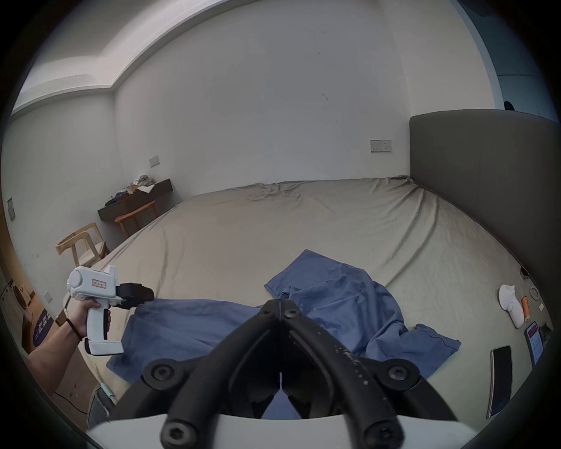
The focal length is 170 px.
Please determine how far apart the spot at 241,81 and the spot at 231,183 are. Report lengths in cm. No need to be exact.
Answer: 90 cm
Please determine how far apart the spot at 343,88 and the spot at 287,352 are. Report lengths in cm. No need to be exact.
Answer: 143 cm
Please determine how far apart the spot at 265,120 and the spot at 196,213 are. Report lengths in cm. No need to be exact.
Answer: 86 cm
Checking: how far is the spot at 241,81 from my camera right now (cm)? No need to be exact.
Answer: 103 cm
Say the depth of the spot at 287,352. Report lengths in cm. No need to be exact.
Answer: 8 cm
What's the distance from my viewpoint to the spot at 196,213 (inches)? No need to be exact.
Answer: 40 in
